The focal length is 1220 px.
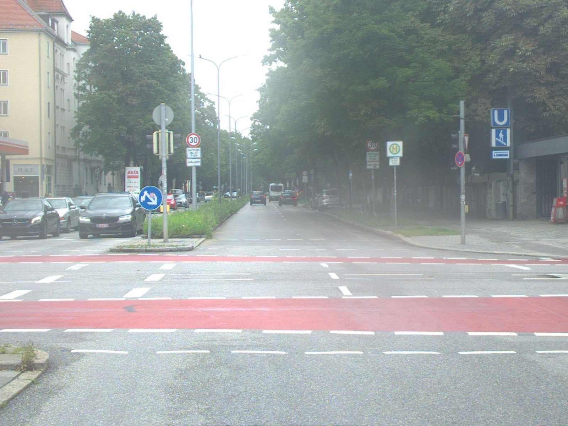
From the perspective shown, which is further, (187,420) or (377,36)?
(377,36)

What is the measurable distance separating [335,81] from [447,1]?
7195 millimetres

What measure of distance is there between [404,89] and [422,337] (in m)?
37.8

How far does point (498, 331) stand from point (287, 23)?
6155 centimetres

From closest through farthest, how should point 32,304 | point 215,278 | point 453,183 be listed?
point 32,304 < point 215,278 < point 453,183

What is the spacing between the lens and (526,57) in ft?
153

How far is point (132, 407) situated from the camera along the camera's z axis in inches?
331

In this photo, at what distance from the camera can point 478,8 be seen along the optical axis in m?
49.1

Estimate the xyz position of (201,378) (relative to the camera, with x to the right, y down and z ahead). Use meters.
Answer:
(-0.66, 1.31, 9.72)

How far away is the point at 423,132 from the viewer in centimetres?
4865

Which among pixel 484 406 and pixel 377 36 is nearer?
pixel 484 406

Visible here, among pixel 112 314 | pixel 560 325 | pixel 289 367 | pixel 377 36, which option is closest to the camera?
pixel 289 367

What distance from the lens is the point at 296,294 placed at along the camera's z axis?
692 inches

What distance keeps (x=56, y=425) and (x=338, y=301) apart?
891 centimetres

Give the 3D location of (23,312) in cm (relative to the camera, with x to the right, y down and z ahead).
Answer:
(-325, 124, 1516)

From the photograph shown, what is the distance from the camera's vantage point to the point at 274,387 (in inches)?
367

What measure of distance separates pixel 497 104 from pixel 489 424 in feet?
137

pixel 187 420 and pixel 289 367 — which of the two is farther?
pixel 289 367

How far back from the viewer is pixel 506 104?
49244 mm

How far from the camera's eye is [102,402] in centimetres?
872

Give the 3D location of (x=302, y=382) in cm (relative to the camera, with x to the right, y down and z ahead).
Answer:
(15, 134, 972)

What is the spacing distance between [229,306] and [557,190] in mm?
34226

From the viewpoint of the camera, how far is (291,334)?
1269 cm
